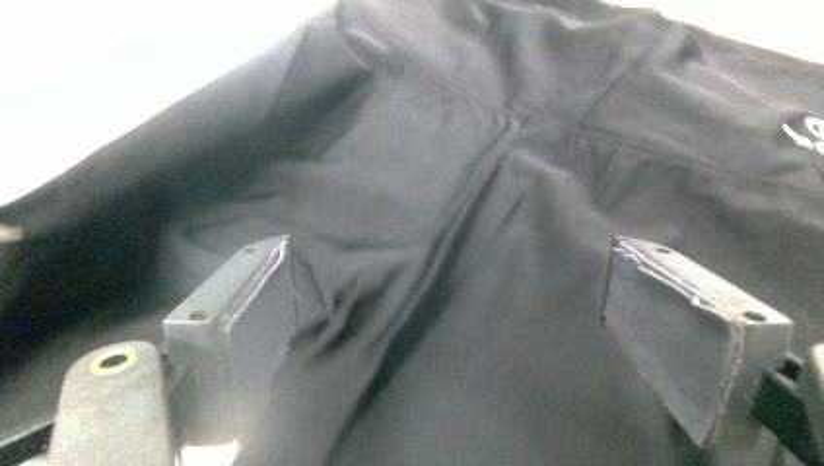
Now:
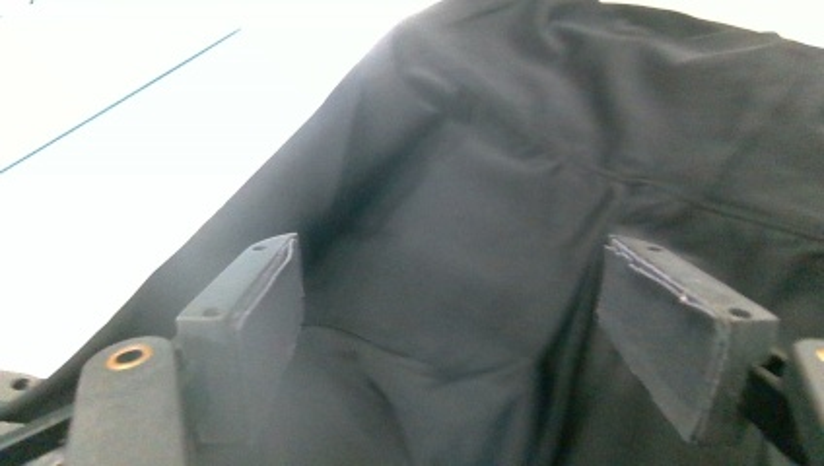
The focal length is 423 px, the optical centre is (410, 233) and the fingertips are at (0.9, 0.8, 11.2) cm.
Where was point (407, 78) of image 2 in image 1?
[345, 39]
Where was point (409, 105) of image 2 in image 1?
[344, 61]
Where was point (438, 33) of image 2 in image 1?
[378, 5]
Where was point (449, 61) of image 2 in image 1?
[386, 27]
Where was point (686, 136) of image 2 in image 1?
[569, 84]
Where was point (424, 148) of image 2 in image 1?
[359, 96]
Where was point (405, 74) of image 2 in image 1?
[344, 36]
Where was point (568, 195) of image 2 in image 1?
[476, 129]
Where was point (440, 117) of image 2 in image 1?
[372, 72]
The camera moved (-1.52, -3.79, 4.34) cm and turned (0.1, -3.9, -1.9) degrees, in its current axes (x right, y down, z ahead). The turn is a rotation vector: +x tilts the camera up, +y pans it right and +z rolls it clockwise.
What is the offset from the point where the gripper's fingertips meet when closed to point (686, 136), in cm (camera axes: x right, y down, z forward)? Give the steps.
Same point in image 1: (569, 84)
Lens distortion: small
Without the rotation = (569, 84) rotated by (-0.1, 3.9, 1.9) degrees = (608, 87)
Shift in x = 608 - 686 = -78 px
Pixels from centre = 608 - 410 = 198 px
Depth = (focal length * move right - pixels from centre * move ahead) / shift = (423 * (-1.52) - 198 * 4.34) / (-78) = (-642.96 - 859.32) / (-78) = -1502.28 / (-78) = 19.3 cm
Right of the camera ~ 12.8 cm
Down from the camera ~ -4.5 cm
Offset = (right, down, depth) - fingertips = (12.8, -4.5, 19.3) - (0.9, 0.8, 11.2) = (11.9, -5.3, 8.1) cm
Is that point where the fingertips would close? no
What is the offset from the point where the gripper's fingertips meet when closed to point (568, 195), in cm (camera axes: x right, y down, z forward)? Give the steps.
Same point in image 1: (476, 129)
Lens distortion: small
Without the rotation = (476, 129) rotated by (-0.1, 3.9, 1.9) degrees = (509, 131)
Shift in y = 131 - 195 = -64 px
Pixels from centre = 131 - 233 = -102 px
Depth = (focal length * move down - pixels from centre * move ahead) / shift = (423 * (-3.79) - (-102) * 4.34) / (-64) = (-1603.17 - (-442.68)) / (-64) = -1160.49 / (-64) = 18.1 cm
Right of the camera = (x - centre x) * depth / focal length = (568 - 410) * 18.1 / 423 = 6.8 cm
Down from the camera = (y - centre y) * depth / focal length = (195 - 233) * 18.1 / 423 = -1.6 cm
Offset = (right, down, depth) - fingertips = (6.8, -1.6, 18.1) - (0.9, 0.8, 11.2) = (5.9, -2.4, 6.9) cm
Is that point where the fingertips would close? no
